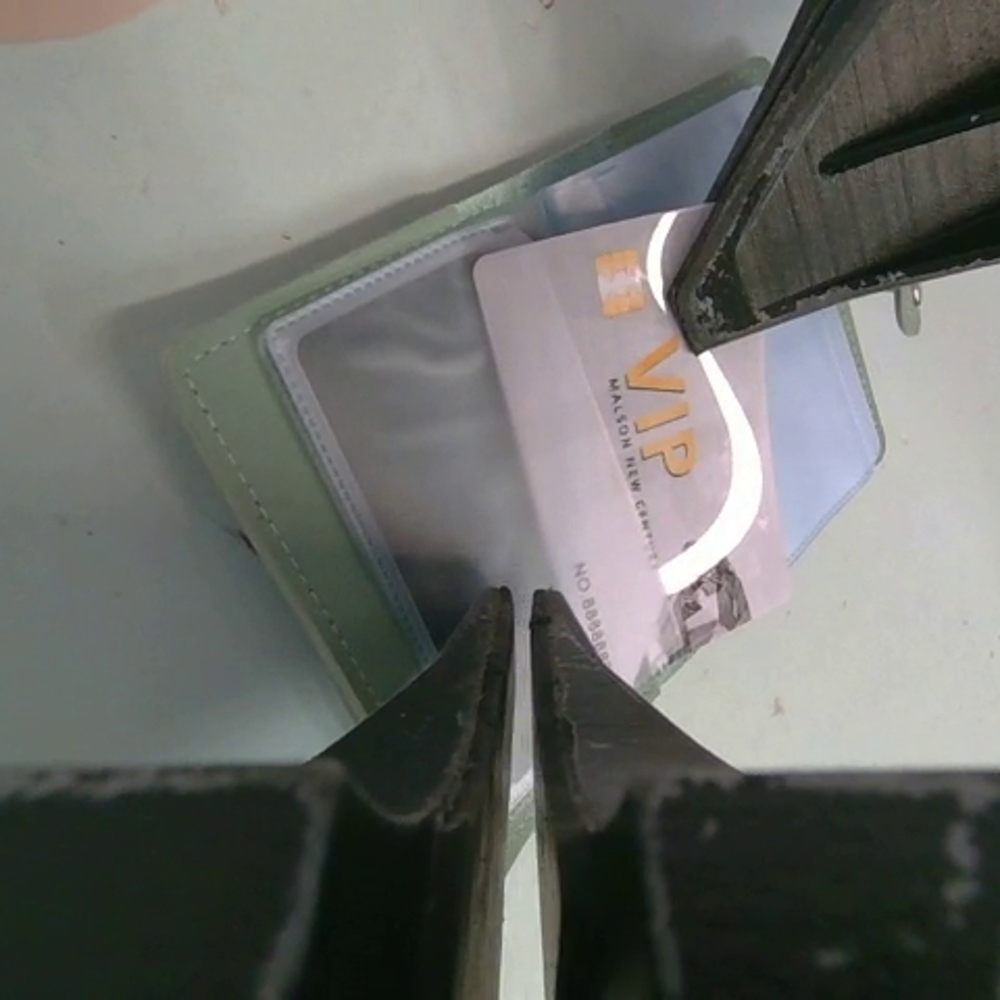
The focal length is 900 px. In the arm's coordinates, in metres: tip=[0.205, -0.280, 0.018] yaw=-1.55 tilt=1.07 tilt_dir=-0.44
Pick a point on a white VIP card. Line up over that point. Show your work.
White VIP card: pixel (638, 415)
Spot straight below the gripper: (474, 604)
Gap right in the image ≈ 0.029 m
Gap up in the image ≈ 0.034 m
Image right, in the arm's axes = (cos(yaw), sin(yaw)) = (cos(-1.55), sin(-1.55)) = (0.021, -1.000)
Image up, in the arm's axes = (-sin(yaw), cos(yaw)) = (1.000, 0.021)
Move = gap right * image right + gap up * image up = 0.029 * (0.021, -1.000) + 0.034 * (1.000, 0.021) = (0.035, -0.028) m
Goal = tip + move = (0.205, -0.280) + (0.035, -0.028) = (0.240, -0.308) m
Distance to move = sqrt(0.035^2 + (-0.028)^2) = 0.045 m
Lined up already (within 0.02 m)? 0.045 >= 0.02, so no
